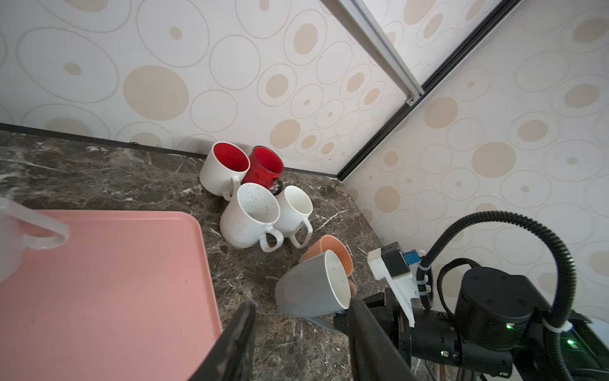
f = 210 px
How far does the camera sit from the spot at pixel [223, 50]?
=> 40.1 centimeters.
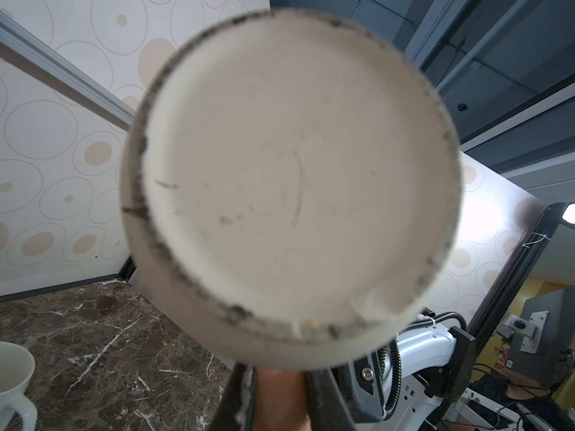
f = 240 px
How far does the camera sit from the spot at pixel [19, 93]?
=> 34.1 centimeters.
